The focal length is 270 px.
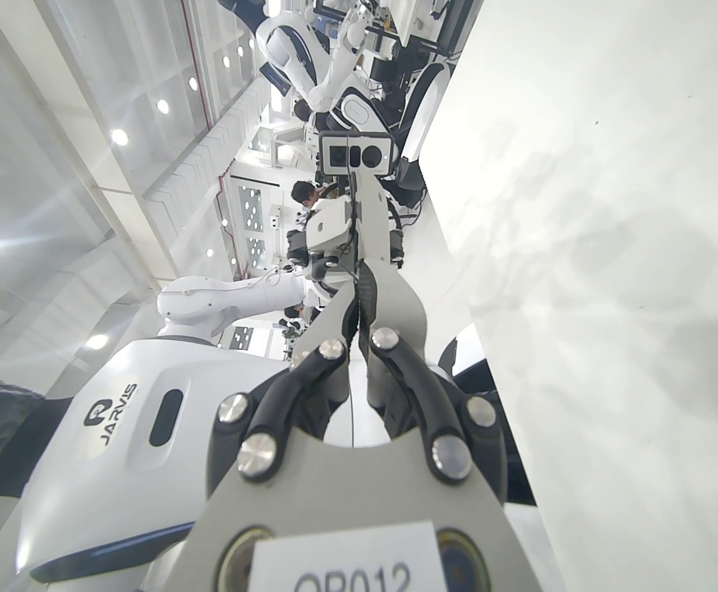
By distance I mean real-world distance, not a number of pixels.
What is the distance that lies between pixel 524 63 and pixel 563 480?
38.9 cm

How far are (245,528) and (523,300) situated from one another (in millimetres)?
253

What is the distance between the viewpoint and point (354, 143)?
8.72 inches

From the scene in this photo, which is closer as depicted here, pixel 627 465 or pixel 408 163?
pixel 627 465

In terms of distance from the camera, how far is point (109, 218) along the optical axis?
3489 mm

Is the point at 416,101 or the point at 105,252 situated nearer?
the point at 416,101

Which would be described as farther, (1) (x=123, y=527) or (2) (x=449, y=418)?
(1) (x=123, y=527)

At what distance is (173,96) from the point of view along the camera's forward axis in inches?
158.99

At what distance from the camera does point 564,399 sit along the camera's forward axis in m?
0.185

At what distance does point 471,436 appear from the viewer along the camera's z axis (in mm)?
63

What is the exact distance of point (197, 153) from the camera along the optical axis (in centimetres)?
428.2

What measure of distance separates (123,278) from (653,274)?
556.9 centimetres

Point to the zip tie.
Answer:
(351,409)

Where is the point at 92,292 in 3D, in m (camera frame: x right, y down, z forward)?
(-3.887, 0.162, 3.579)

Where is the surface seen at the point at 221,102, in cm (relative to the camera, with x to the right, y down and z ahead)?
(-277.7, -353.6, 495.6)

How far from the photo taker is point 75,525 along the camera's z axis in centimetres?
28.1

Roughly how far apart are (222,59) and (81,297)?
468.8 centimetres

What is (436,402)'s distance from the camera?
0.214ft
